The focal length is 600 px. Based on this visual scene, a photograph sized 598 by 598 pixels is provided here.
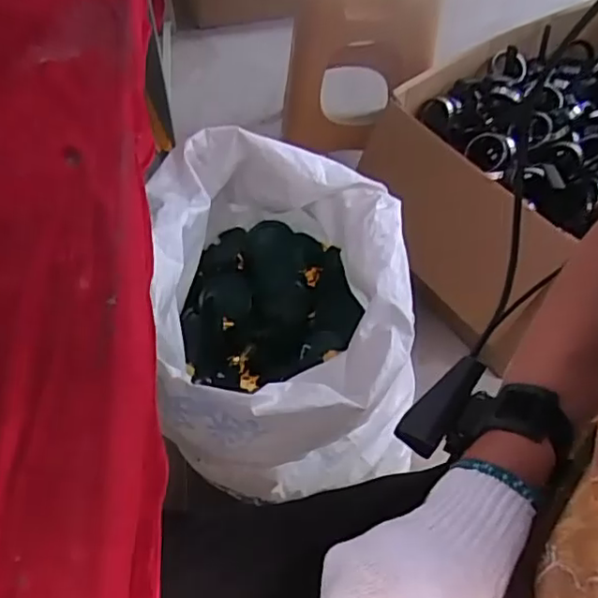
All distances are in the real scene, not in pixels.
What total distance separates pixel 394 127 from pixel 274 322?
0.68 m

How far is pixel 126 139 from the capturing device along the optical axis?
60.0 centimetres

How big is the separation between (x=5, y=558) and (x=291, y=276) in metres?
0.65

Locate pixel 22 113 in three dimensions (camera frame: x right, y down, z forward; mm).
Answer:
(-259, -169, 551)

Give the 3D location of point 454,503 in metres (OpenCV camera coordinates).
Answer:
(0.085, 0.117, 0.342)

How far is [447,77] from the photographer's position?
51.98 inches

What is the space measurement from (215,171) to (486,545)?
60.4cm

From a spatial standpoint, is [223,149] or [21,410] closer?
[21,410]

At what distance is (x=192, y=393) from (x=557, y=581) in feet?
1.14

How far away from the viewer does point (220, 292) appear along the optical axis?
2.863 ft

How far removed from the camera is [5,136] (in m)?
0.54

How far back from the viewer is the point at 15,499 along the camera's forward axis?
328mm

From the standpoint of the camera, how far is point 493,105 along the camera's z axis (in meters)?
1.29

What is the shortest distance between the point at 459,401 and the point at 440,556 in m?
0.12

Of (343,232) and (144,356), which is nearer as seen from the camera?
(144,356)

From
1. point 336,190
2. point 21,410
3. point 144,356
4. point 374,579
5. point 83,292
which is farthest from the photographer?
point 336,190

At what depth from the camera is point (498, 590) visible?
0.31 m

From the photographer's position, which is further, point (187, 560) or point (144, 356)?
point (144, 356)

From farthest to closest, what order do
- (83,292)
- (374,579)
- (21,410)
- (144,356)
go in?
(144,356) → (83,292) → (21,410) → (374,579)

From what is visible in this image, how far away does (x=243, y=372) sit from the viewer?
83.6 centimetres

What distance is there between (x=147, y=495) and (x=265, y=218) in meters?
0.58

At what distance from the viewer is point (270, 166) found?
2.490 ft

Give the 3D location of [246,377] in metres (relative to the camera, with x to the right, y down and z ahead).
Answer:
(-0.079, 0.113, 0.837)
